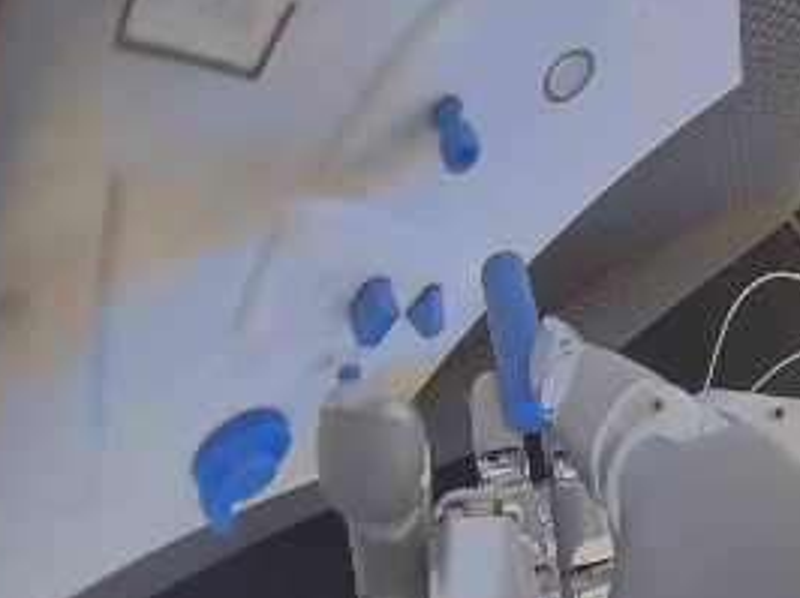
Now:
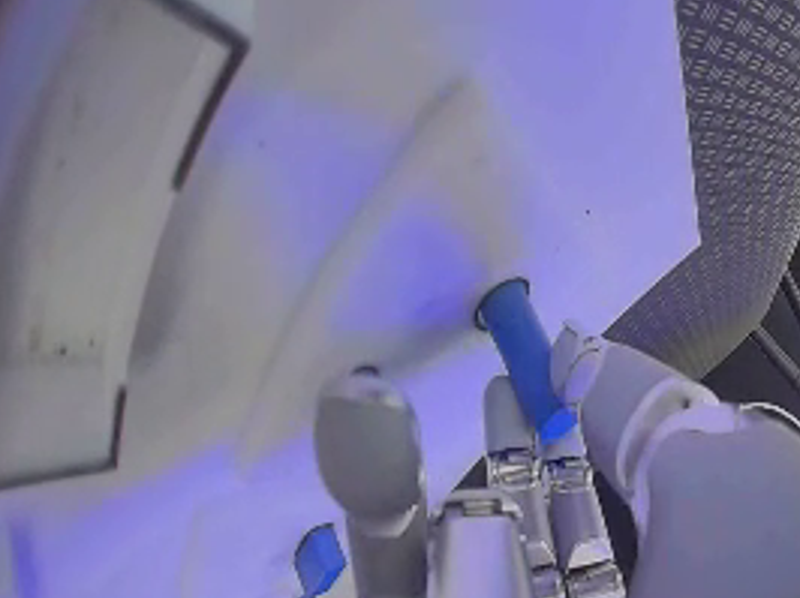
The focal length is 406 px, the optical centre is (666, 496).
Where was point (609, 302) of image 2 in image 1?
[657, 118]
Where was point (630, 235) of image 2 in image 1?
[680, 51]
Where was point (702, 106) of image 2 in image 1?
out of view
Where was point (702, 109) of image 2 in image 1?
out of view
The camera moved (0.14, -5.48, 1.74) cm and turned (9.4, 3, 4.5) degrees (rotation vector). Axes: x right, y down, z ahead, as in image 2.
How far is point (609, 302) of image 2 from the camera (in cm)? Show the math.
Same point in image 1: (657, 118)
Lens distortion: too large to triangulate
Estimated depth ≈ 19.5 cm
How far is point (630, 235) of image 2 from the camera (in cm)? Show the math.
Same point in image 1: (680, 51)
Lens distortion: too large to triangulate
Estimated depth ≈ 15.6 cm
